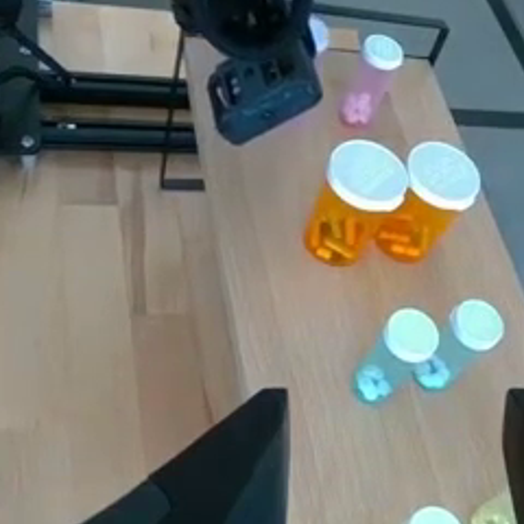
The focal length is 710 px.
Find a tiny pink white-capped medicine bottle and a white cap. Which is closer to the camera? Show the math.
Tiny pink white-capped medicine bottle: pixel (383, 55), depth ≈ 46.3 cm
White cap: pixel (370, 180), depth ≈ 38.9 cm
Compare the depths: 38.9 < 46.3
Closer: white cap
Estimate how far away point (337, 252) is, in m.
0.431
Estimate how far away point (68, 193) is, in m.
0.584
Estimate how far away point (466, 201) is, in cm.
40.6
